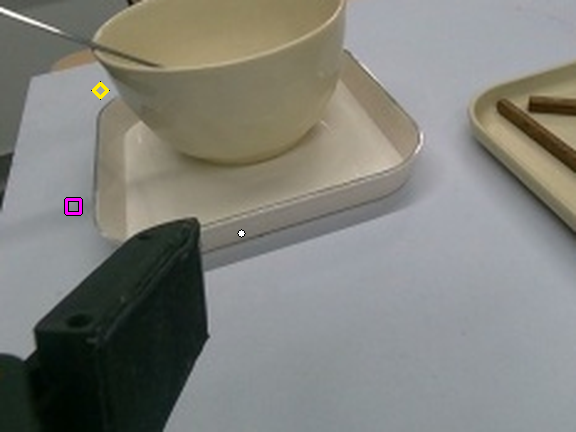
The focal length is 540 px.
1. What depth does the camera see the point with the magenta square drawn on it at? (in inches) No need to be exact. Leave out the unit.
11
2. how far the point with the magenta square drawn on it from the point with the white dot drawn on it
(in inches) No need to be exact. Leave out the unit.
4
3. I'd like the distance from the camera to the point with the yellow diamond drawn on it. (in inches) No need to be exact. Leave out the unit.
15
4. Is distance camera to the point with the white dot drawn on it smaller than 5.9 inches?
no
